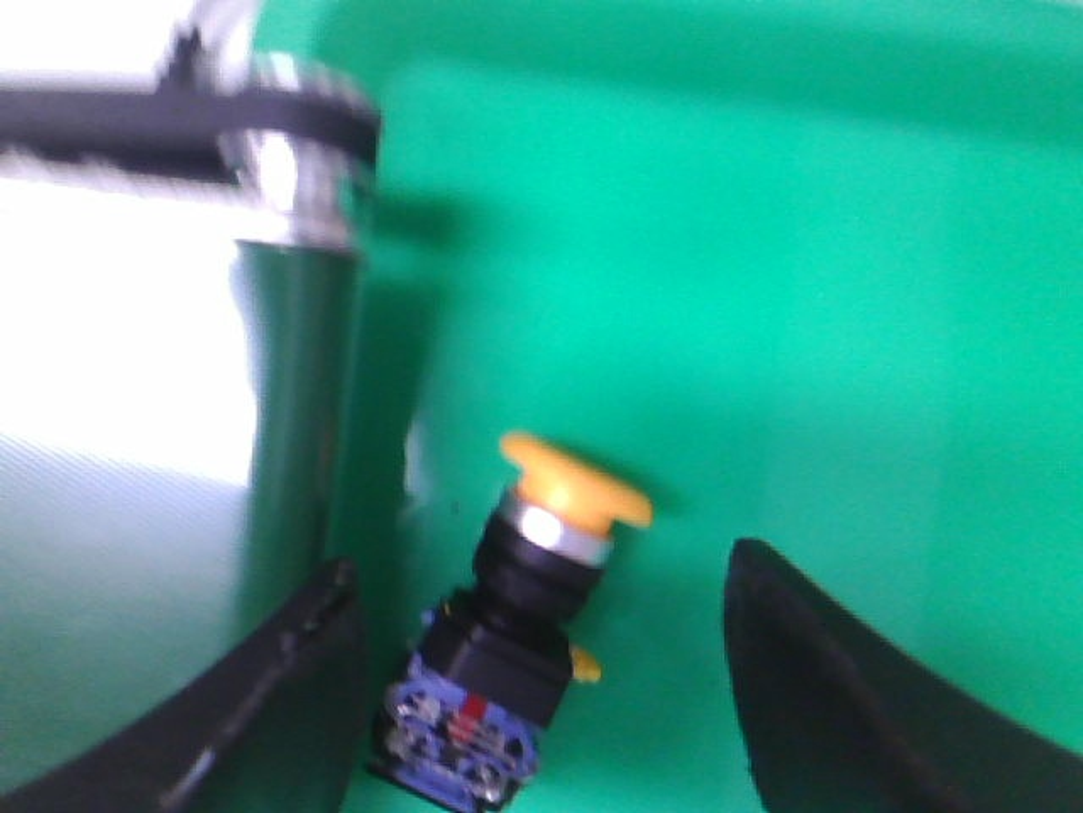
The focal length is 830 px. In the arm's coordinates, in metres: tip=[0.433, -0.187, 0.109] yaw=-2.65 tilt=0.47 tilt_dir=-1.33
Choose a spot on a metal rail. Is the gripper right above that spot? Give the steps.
Metal rail: at (302, 183)
Spot straight below the gripper: (519, 562)
Gap right in the image ≈ -0.040 m
Gap up in the image ≈ 0.071 m
Image right, in the arm's axes = (cos(yaw), sin(yaw)) = (cos(-2.65), sin(-2.65)) = (-0.882, -0.472)
Image up, in the arm's axes = (-sin(yaw), cos(yaw)) = (0.472, -0.882)
Move = gap right × image right + gap up × image up = -0.040 × (-0.882, -0.472) + 0.071 × (0.472, -0.882) = (0.069, -0.044) m
Goal = tip + move = (0.433, -0.187) + (0.069, -0.044) = (0.502, -0.231) m
Distance to move = √(0.069² + (-0.044)²) = 0.082 m
Lined up (within 0.02 m)? 0.082 ≥ 0.02, so no
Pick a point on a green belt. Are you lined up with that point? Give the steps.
Green belt: at (762, 254)
Spot straight below the gripper: (519, 562)
Gap right in the image ≈ 0.067 m
Gap up in the image ≈ 0.075 m
Image right, in the arm's axes = (cos(yaw), sin(yaw)) = (cos(-2.65), sin(-2.65)) = (-0.882, -0.472)
Image up, in the arm's axes = (-sin(yaw), cos(yaw)) = (0.472, -0.882)
Move = gap right × image right + gap up × image up = 0.067 × (-0.882, -0.472) + 0.075 × (0.472, -0.882) = (-0.024, -0.098) m
Goal = tip + move = (0.433, -0.187) + (-0.024, -0.098) = (0.409, -0.285) m
Distance to move = √((-0.024)² + (-0.098)²) = 0.101 m
Lined up (within 0.02 m)? 0.101 ≥ 0.02, so no
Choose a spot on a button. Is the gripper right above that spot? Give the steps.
Button: at (516, 636)
Spot straight below the gripper: (519, 562)
Gap right in the image ≈ -0.001 m
Gap up in the image ≈ -0.015 m
Image right, in the arm's axes = (cos(yaw), sin(yaw)) = (cos(-2.65), sin(-2.65)) = (-0.882, -0.472)
Image up, in the arm's axes = (-sin(yaw), cos(yaw)) = (0.472, -0.882)
Move = gap right × image right + gap up × image up = -0.001 × (-0.882, -0.472) + (-0.015) × (0.472, -0.882) = (-0.006, 0.014) m
Goal = tip + move = (0.433, -0.187) + (-0.006, 0.014) = (0.427, -0.173) m
Distance to move = √((-0.006)² + 0.014²) = 0.015 m
Lined up (within 0.02 m)? 0.015 < 0.02, so yes
